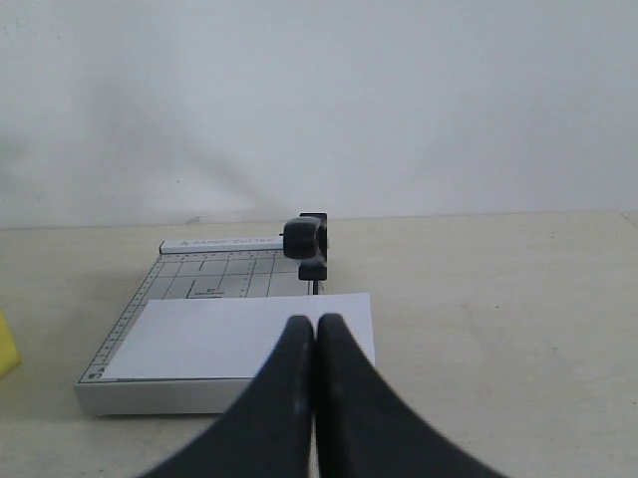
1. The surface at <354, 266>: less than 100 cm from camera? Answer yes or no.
Yes.
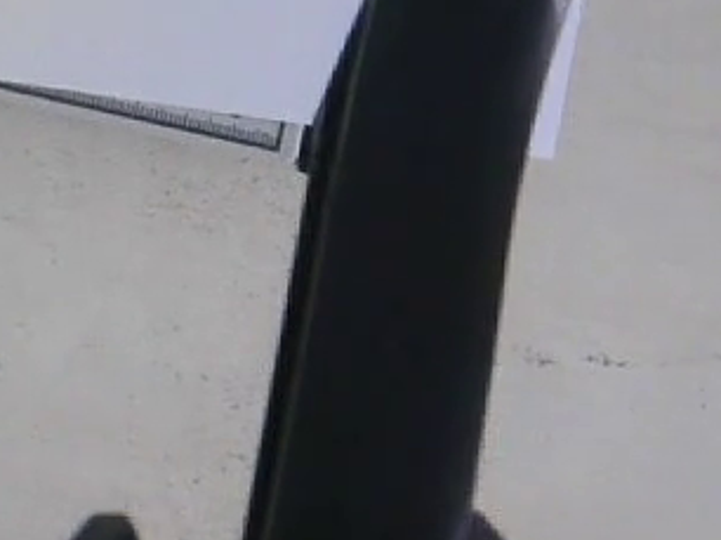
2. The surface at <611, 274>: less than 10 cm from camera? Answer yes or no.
No.
